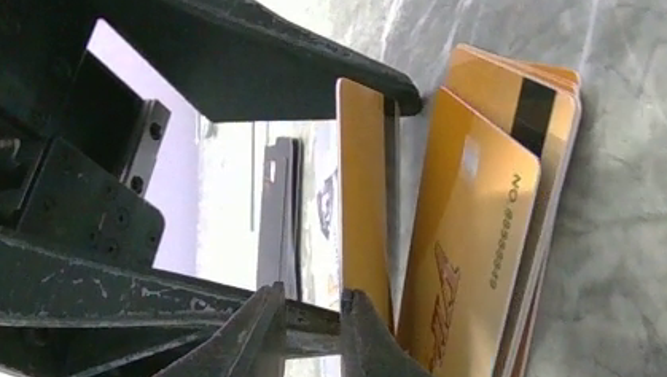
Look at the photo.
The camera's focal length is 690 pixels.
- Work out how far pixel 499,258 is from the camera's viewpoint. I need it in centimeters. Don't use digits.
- Fourteen centimetres
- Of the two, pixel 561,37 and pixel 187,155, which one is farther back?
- Pixel 187,155
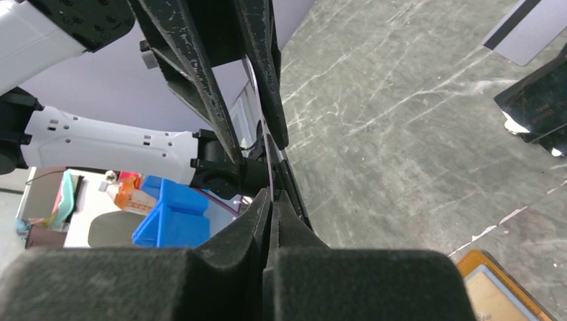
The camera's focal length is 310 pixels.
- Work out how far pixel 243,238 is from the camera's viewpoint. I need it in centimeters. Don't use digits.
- Nine centimetres
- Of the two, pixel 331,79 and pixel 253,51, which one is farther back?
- Pixel 331,79
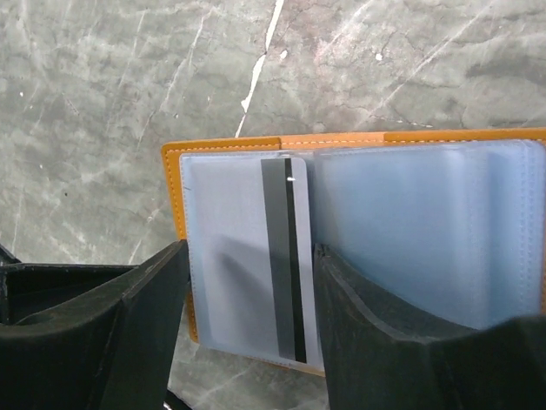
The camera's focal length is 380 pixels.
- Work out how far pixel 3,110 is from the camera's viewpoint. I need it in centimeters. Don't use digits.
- Twenty-three centimetres
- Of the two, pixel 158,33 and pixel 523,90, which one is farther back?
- Pixel 158,33
